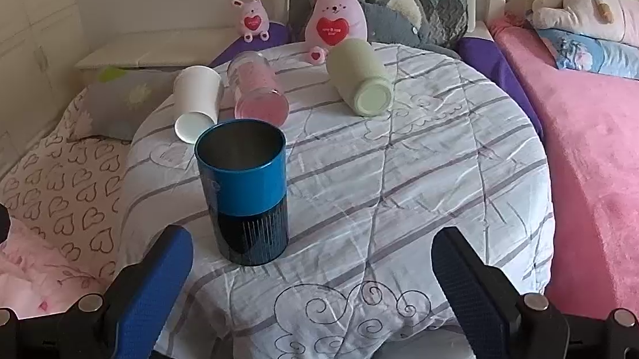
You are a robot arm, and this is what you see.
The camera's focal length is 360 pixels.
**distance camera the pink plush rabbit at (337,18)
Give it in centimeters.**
About 60.1 cm

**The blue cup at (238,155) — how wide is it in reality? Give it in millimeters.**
About 60 mm

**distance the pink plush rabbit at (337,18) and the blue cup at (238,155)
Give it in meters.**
About 0.409 m

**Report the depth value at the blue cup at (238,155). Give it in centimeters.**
About 27.6 cm

